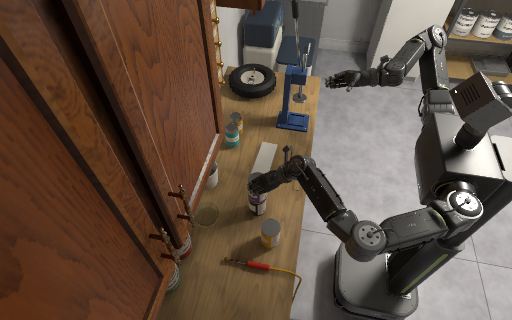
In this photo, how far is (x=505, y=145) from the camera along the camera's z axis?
104.0cm

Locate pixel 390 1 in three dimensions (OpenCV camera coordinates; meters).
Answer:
(1.210, -1.426, 2.845)

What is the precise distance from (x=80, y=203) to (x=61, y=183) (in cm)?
4.1

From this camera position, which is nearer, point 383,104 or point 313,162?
point 313,162

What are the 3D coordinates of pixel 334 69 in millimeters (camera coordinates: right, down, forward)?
(874, -1008, 3522)

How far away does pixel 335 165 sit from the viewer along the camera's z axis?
2.671 meters

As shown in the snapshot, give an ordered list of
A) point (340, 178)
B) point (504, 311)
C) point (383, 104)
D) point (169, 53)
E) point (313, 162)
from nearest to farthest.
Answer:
point (169, 53)
point (313, 162)
point (504, 311)
point (340, 178)
point (383, 104)

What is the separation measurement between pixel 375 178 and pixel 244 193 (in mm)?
1545

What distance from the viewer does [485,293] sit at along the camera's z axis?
2.017 m

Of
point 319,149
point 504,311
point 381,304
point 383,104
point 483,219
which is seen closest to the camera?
point 483,219

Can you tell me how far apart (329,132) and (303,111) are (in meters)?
1.211

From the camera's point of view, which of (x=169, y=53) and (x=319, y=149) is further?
(x=319, y=149)

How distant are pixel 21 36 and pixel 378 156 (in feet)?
9.134

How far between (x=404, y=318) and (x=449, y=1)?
8.371ft

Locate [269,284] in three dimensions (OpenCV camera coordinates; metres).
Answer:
(0.050, 0.465, 1.180)

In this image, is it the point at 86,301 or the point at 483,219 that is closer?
the point at 86,301

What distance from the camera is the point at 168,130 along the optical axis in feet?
1.780

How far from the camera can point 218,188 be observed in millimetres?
1451

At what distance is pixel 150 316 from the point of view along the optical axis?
572 mm

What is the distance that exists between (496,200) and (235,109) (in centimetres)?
124.7

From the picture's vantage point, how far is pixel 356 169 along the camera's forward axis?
2.644 meters

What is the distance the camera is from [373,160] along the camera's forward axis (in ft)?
8.870

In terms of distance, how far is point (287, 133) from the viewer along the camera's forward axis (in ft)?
5.471
